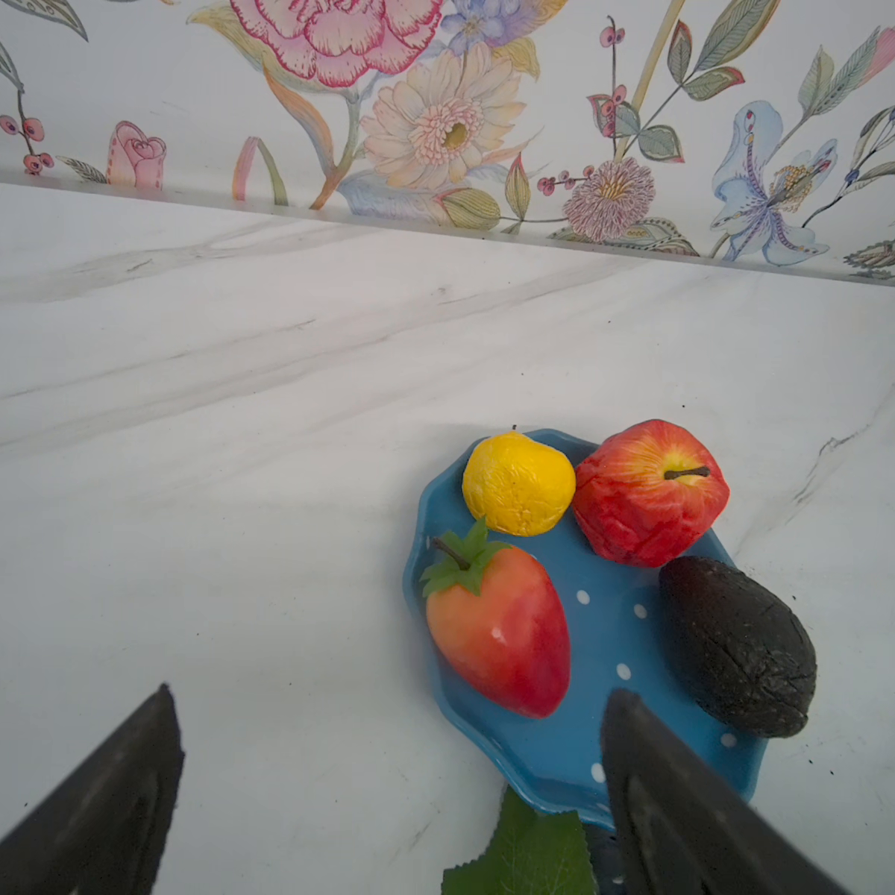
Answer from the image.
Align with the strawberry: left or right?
right

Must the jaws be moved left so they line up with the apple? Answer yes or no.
no

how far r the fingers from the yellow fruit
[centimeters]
16.8 cm

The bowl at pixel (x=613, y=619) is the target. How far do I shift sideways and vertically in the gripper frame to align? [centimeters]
11.8 cm right, 11.6 cm down

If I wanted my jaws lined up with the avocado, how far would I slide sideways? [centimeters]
15.0 cm right

